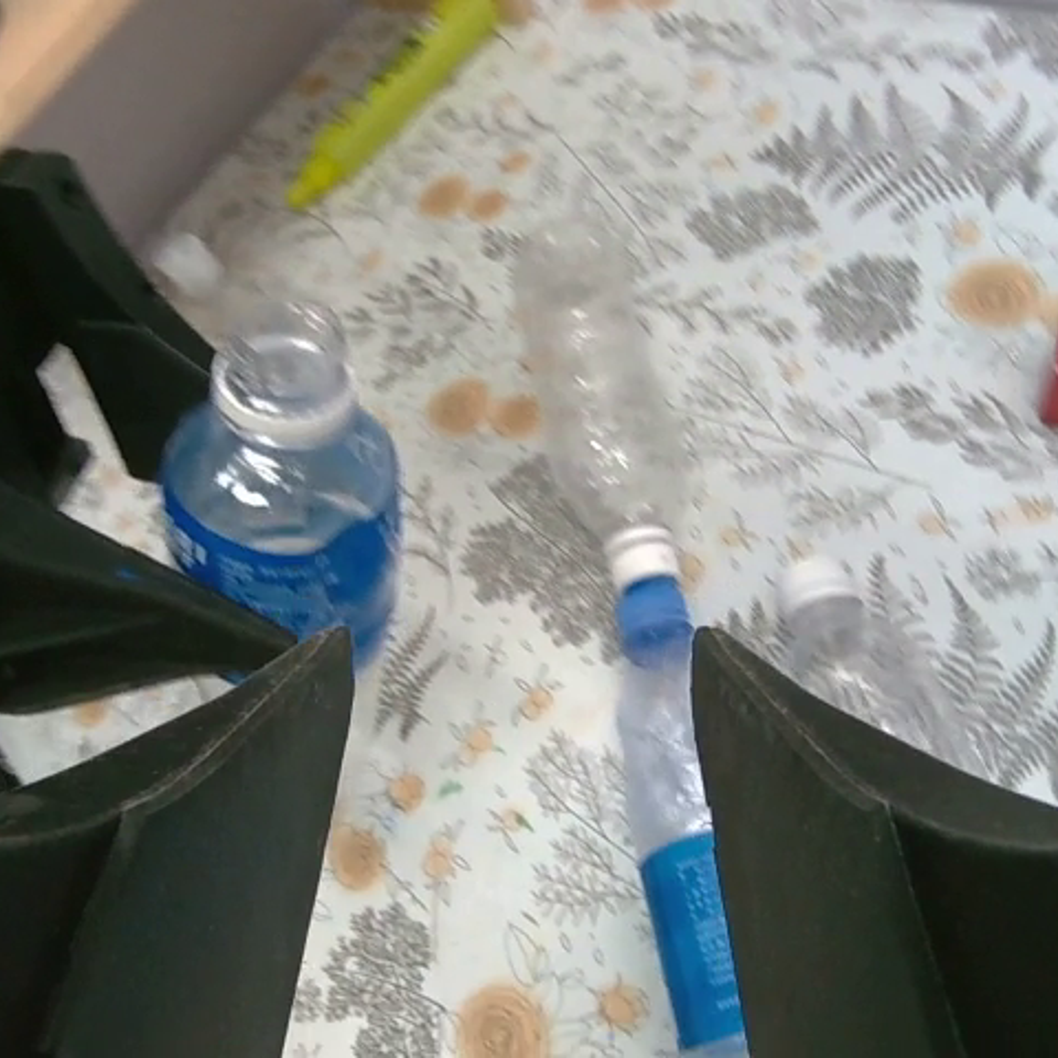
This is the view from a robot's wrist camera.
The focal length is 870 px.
In the camera's view, should the gripper head right or left to get from the bottle at [278, 474] to the blue cap at [651, 611]?
Answer: right
After swapping the positions of the blue cap at [651, 611] and the bottle at [278, 474] in an editor, which side of the blue cap at [651, 611] is the bottle at [278, 474] on, right or left?
Answer: right
If the image were rotated a full 360 degrees, which side would the white cap at [818, 578] be on, right or left?
Answer: right
Would the blue cap at [651, 611] slide through a gap that the bottle at [278, 474] only barely fits through?
Answer: yes
Suppose a sound pulse were emitted from the camera. Which would it hit later, the white cap at [818, 578] or the bottle at [278, 474]?
Answer: the white cap
Which of the blue cap at [651, 611] or the bottle at [278, 474] could be photographed in full against the smaller backdrop?
Answer: the blue cap
